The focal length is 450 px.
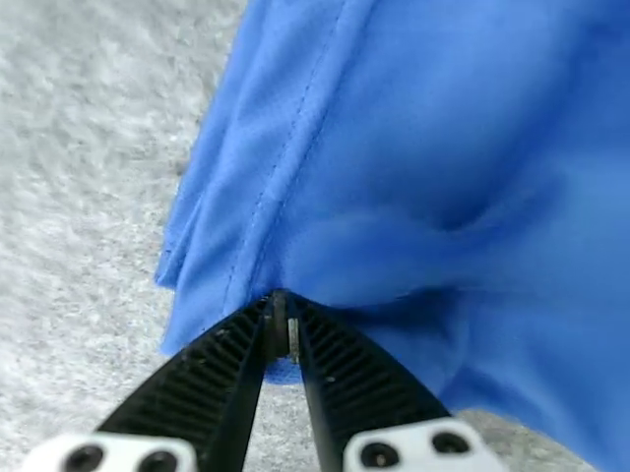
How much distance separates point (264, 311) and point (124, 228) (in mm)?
42

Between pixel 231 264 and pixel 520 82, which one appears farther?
pixel 231 264

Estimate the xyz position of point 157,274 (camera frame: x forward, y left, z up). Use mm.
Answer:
(127, 41, -12)

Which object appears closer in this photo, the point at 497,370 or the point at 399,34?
the point at 399,34

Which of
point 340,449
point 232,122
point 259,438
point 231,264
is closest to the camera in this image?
point 340,449

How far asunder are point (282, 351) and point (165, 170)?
56mm

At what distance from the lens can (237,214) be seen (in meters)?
0.111

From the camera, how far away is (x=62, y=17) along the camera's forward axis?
0.088 m

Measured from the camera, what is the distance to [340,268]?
4.80 inches

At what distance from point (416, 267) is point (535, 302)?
3.5 centimetres

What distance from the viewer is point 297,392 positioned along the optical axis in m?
0.156

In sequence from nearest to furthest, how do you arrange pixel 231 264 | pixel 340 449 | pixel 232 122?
pixel 340 449 < pixel 232 122 < pixel 231 264

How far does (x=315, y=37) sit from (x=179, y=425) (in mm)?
77

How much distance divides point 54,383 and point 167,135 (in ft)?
0.376

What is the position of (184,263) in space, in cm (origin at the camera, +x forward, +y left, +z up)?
(12.0, 3.2, -0.9)

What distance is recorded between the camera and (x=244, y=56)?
0.301ft

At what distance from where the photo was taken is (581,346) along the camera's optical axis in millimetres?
127

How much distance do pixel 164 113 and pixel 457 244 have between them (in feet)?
0.262

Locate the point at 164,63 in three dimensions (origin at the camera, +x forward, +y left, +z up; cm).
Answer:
(9.3, 2.9, 3.5)

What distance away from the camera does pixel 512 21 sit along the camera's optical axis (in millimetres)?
87

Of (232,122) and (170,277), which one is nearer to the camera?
(232,122)

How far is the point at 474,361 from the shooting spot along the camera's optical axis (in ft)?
0.447

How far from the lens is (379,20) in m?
0.087
